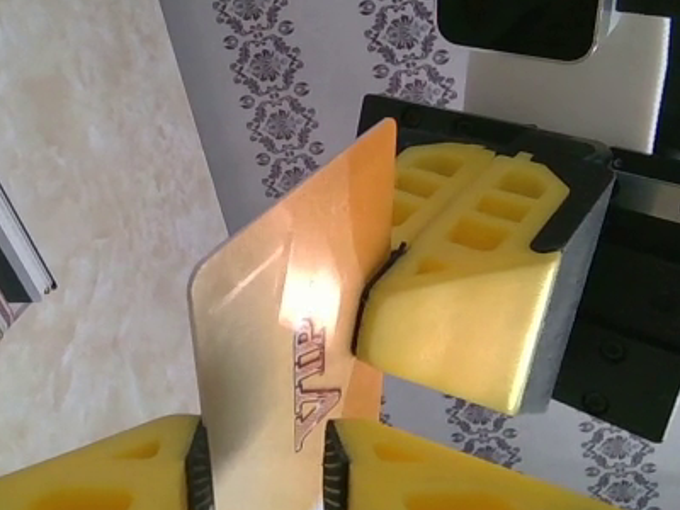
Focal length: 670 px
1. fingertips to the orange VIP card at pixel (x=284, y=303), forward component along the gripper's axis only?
11 mm
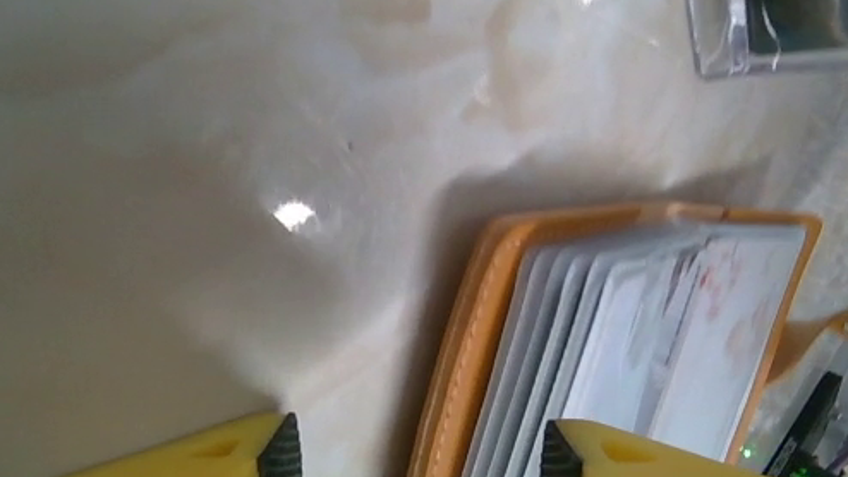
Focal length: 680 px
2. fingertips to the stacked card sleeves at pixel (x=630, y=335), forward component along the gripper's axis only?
37 mm
